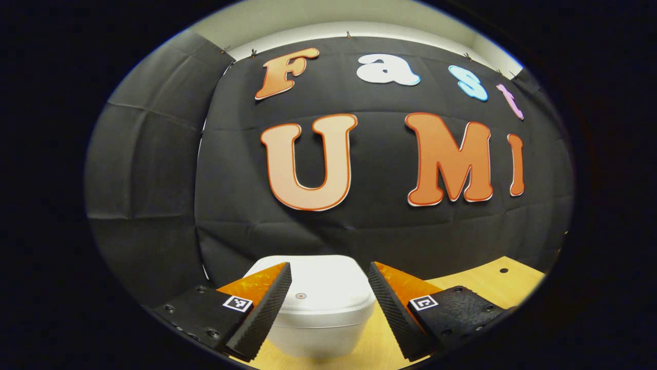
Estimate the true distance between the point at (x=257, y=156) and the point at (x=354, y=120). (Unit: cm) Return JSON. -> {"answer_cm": 35.1}
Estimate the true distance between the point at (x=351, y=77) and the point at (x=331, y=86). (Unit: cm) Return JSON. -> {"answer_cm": 8.5}
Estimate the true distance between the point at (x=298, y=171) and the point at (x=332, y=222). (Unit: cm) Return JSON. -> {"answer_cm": 20.7}
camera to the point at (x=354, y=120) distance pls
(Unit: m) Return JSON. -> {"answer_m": 0.448}
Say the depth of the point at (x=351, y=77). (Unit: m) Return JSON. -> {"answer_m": 0.452}
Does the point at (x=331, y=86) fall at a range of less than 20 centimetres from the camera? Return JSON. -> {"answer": false}
